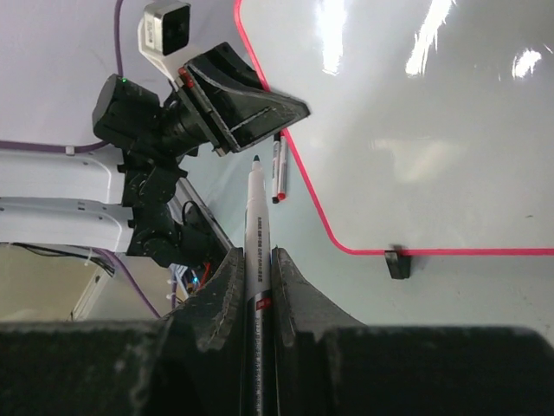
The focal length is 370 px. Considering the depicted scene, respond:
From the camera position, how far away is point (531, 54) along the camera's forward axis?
0.751ft

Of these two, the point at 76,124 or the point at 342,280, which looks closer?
the point at 342,280

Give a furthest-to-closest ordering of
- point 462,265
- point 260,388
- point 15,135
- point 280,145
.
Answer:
point 15,135, point 280,145, point 462,265, point 260,388

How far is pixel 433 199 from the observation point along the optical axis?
32.3cm

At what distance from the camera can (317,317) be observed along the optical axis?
81 mm

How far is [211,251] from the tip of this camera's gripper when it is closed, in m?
0.46

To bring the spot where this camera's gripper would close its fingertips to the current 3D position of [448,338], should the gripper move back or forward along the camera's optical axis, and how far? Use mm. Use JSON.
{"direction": "back", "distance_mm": 116}

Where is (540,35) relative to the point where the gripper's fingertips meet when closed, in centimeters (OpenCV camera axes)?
(16.1, -11.8, 7.3)

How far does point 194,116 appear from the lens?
0.38m

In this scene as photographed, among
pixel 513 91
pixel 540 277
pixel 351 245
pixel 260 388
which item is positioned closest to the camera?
pixel 260 388

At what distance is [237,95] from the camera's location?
360 mm

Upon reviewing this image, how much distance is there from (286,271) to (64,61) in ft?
2.31

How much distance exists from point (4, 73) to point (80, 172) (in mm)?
354

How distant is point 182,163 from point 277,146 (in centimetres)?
29.4

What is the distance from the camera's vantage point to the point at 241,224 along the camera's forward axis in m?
0.58

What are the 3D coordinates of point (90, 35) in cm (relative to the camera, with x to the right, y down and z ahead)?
(-32.7, -30.1, 63.5)

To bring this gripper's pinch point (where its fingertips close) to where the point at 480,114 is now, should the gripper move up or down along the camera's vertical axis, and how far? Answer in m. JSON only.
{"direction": "up", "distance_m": 0.083}

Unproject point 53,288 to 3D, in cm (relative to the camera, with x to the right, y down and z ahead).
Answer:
(-58.7, 21.0, 94.4)

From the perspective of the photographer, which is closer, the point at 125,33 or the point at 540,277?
the point at 540,277

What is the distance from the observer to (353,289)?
0.42 metres

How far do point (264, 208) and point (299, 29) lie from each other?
217 millimetres

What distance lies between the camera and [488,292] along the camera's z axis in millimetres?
326

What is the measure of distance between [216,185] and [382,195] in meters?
0.38

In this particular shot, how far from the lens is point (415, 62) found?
27.1cm

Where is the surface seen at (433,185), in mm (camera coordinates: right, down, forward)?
(130, -18, 316)

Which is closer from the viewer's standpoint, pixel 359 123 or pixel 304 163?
pixel 359 123

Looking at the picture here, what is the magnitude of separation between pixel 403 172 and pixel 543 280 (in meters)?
0.14
